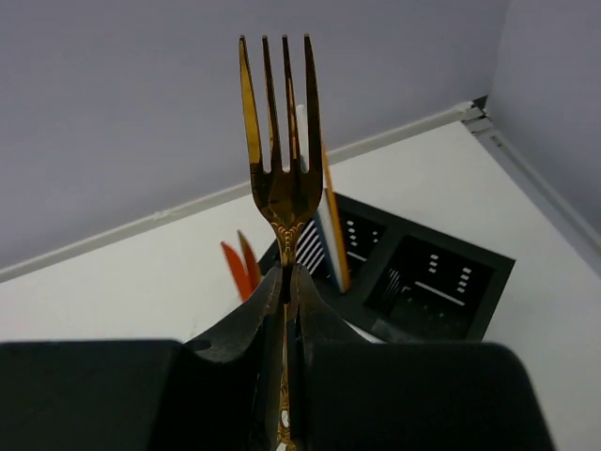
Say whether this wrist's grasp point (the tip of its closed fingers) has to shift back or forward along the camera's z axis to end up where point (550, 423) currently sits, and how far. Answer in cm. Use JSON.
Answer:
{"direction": "forward", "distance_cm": 17.4}

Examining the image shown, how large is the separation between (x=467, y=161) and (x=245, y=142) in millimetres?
313

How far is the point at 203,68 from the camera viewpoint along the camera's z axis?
438 mm

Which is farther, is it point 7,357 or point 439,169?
point 439,169

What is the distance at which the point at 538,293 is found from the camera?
390mm

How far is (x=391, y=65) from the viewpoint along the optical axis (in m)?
0.50

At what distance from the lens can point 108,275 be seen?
20.80 inches

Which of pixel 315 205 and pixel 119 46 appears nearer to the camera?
pixel 315 205

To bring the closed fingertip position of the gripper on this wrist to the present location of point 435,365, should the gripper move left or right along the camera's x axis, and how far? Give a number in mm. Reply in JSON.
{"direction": "right", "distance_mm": 17}

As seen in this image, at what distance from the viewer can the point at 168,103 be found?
46.1 cm

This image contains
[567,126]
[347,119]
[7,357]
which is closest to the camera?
[7,357]

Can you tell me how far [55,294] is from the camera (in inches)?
20.81

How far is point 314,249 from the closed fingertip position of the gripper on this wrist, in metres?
0.23

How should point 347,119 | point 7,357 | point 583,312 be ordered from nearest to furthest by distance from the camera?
point 7,357
point 583,312
point 347,119

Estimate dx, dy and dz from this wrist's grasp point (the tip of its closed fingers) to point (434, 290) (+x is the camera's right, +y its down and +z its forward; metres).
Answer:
(0.135, 0.042, 0.216)

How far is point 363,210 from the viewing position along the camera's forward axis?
335 millimetres

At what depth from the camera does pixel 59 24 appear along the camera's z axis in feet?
1.20

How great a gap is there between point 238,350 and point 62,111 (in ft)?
1.58

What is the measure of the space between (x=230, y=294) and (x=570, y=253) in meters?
0.40

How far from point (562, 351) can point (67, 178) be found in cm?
62.3

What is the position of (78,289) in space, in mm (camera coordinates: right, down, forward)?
(-319, 88, 524)

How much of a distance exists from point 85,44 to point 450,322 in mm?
469

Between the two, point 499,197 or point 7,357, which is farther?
point 499,197

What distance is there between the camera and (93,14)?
1.198 ft

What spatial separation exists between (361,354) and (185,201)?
0.59m

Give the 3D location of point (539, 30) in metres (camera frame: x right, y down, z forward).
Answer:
(0.286, -0.238, 0.442)

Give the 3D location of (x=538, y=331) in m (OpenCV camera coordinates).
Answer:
(0.237, 0.103, 0.369)
